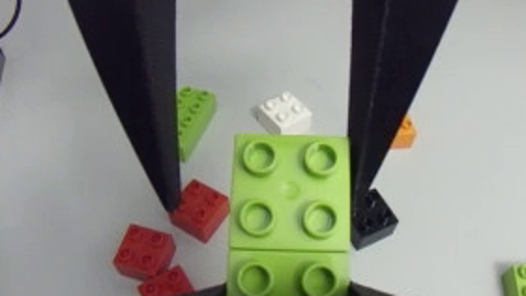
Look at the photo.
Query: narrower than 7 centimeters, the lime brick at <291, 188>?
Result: yes
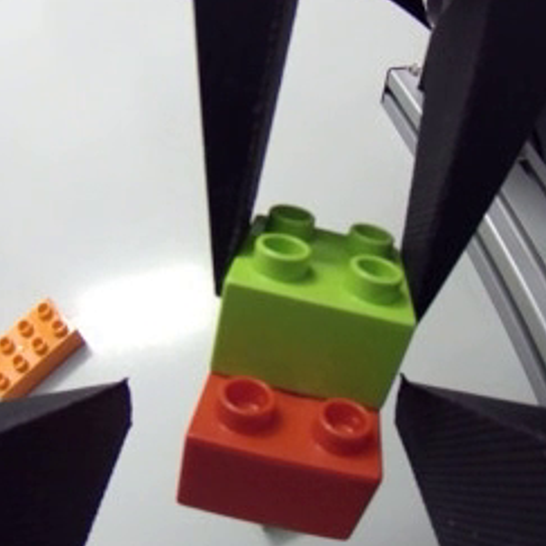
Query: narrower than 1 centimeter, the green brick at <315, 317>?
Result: no
